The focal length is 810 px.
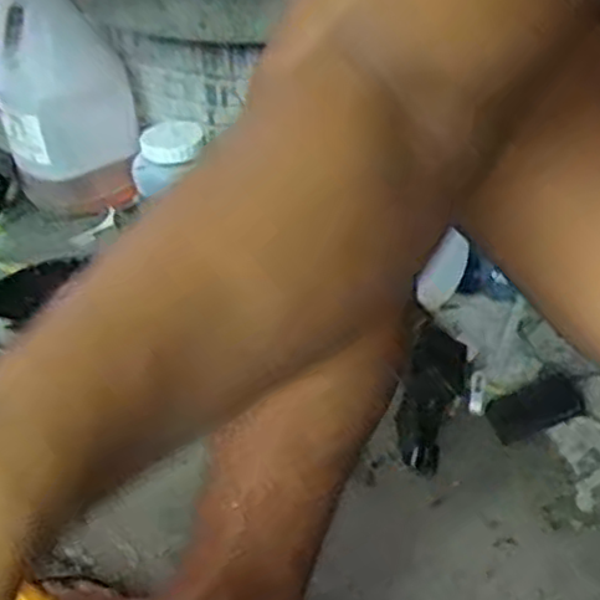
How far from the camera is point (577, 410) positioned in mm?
734

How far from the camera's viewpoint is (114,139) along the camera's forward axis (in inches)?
39.77

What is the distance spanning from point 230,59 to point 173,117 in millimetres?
128

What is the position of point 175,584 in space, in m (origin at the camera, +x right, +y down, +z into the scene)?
(-0.070, 0.160, 0.453)

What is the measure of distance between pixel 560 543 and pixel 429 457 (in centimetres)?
12.9

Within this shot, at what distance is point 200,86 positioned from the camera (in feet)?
3.256

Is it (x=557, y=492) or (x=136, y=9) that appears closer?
(x=557, y=492)

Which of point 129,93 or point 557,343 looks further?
point 129,93

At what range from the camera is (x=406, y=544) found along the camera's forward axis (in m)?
0.638

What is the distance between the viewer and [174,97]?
101.2 cm

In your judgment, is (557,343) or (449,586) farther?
(557,343)

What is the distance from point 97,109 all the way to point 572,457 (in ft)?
2.105

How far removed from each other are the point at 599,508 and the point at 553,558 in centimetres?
6.8

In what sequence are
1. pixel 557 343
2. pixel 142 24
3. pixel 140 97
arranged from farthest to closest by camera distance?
pixel 140 97, pixel 142 24, pixel 557 343

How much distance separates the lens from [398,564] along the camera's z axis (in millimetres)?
624

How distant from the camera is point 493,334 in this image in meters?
0.818

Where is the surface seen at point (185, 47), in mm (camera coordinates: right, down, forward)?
(-129, -286, 948)

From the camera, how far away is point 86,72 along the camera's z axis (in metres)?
0.898

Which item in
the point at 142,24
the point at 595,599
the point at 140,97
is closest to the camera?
the point at 595,599

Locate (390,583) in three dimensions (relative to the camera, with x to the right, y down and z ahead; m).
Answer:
(0.070, 0.218, 0.611)

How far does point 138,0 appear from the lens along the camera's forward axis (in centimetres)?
85.9

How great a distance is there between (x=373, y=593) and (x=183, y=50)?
2.112ft
